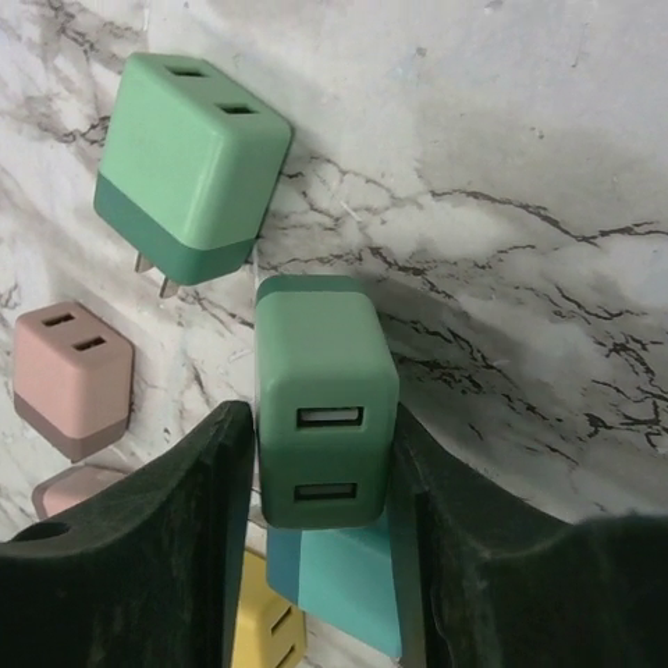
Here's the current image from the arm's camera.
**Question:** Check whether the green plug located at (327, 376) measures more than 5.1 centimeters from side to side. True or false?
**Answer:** False.

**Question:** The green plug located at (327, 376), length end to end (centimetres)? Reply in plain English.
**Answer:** In real life, the green plug located at (327, 376) is about 5.8 centimeters long.

